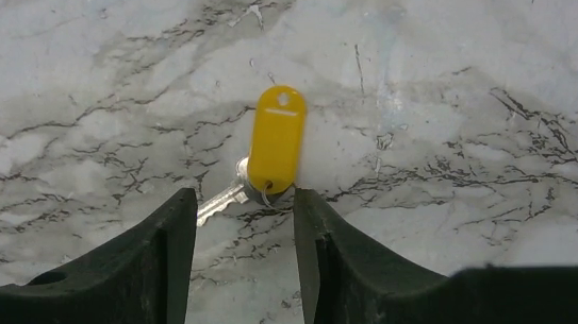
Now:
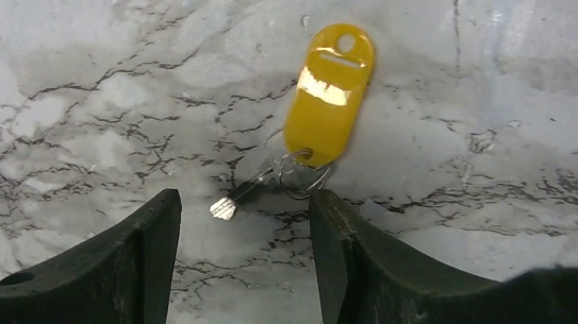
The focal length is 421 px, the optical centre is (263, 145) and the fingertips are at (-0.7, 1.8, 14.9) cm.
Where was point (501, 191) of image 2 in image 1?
[402, 176]
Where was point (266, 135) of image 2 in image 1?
[226, 151]
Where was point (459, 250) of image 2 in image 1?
[379, 225]
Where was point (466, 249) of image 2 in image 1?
[384, 223]
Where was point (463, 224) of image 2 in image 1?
[380, 204]
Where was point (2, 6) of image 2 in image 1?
out of view
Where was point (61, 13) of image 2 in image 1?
[43, 62]
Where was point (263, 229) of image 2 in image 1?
[228, 230]
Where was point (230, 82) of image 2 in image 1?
[195, 112]
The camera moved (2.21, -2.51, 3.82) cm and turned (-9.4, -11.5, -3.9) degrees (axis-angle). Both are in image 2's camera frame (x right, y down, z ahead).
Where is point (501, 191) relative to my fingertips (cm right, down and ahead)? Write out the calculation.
In image 1: (402, 176)
Lens distortion: small
Without the rotation = (402, 176) rotated by (9.4, 11.5, 3.9) degrees = (503, 120)
Parallax in y = 120 - 191 = -71 px
Pixels from centre = 120 - 145 = -25 px
Depth = (focal length * move down - pixels from centre * move ahead) / parallax = (421 * (-2.51) - (-25) * 3.82) / (-71) = (-1056.71 - (-95.5)) / (-71) = -961.21 / (-71) = 13.5 cm
Right of the camera = (x - centre x) * depth / focal length = (501 - 263) * 13.5 / 421 = 7.6 cm
Down from the camera = (y - centre y) * depth / focal length = (191 - 145) * 13.5 / 421 = 1.5 cm
Offset = (right, down, depth) - fingertips = (7.6, 1.5, 13.5) - (-0.7, 1.8, 14.9) = (8.3, -0.3, -1.4) cm
Between the fingers? no
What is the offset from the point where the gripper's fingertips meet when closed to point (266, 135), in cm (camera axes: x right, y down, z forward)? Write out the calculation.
In image 1: (226, 151)
Lens distortion: small
Without the rotation = (226, 151) rotated by (9.4, 11.5, 3.9) degrees = (313, 82)
Parallax in y = 82 - 135 = -53 px
Pixels from centre = 82 - 145 = -63 px
Depth = (focal length * move down - pixels from centre * move ahead) / parallax = (421 * (-2.51) - (-63) * 3.82) / (-53) = (-1056.71 - (-240.66)) / (-53) = -816.05 / (-53) = 15.4 cm
Right of the camera = (x - centre x) * depth / focal length = (266 - 263) * 15.4 / 421 = 0.1 cm
Down from the camera = (y - centre y) * depth / focal length = (135 - 145) * 15.4 / 421 = -0.4 cm
Offset = (right, down, depth) - fingertips = (0.1, -0.4, 15.4) - (-0.7, 1.8, 14.9) = (0.8, -2.2, 0.5) cm
Between the fingers? no
